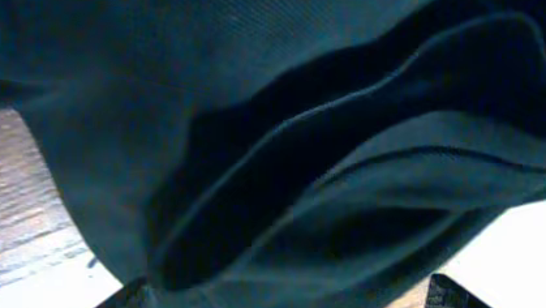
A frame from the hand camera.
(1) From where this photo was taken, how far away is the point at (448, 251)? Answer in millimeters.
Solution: 143 mm
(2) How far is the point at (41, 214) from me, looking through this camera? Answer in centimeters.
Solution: 14.3 cm
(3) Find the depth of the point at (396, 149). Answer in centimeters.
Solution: 11.9 cm
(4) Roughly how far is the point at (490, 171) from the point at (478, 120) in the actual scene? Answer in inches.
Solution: 0.7 in
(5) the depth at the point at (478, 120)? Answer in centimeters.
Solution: 11.3 cm
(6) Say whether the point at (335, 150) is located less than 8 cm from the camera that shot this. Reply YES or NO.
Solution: NO
